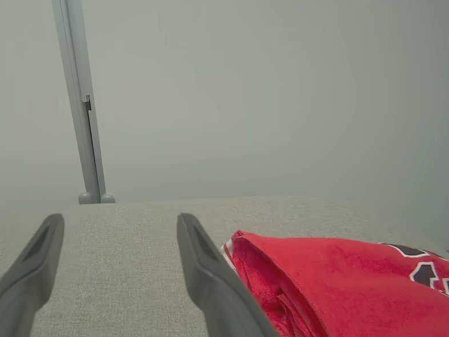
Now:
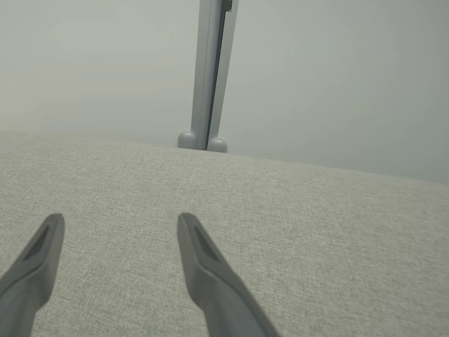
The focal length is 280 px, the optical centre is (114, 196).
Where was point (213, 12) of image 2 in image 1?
[81, 111]
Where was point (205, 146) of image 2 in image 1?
[99, 200]
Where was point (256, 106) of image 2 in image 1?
[125, 168]
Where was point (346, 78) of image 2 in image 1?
[173, 143]
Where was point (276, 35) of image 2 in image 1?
[124, 122]
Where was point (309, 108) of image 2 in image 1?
[158, 165]
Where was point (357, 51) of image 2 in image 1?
[174, 127]
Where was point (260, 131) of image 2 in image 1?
[133, 185]
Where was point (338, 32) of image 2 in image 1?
[160, 117]
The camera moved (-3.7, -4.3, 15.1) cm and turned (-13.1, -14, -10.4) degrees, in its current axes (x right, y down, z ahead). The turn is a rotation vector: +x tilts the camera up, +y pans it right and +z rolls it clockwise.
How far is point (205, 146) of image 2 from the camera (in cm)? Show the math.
Same point in image 1: (99, 200)
Lens distortion: small
Without the rotation = (99, 200) rotated by (13.1, 14, 10.4) degrees = (174, 138)
Disparity in x = 174 − 205 = -31 px
Pixels from centre = 174 − 114 = 60 px
Depth = (focal length × move right − pixels from centre × move ahead) / disparity = (280 × (-3.7) − 60 × 15.1) / (-31) = (-1036 − 906) / (-31) = -1942 / (-31) = 62.6 cm
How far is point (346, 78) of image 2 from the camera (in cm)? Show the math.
Same point in image 1: (173, 143)
Lens distortion: too large to triangulate
Depth by eye ≈ 44.4 cm
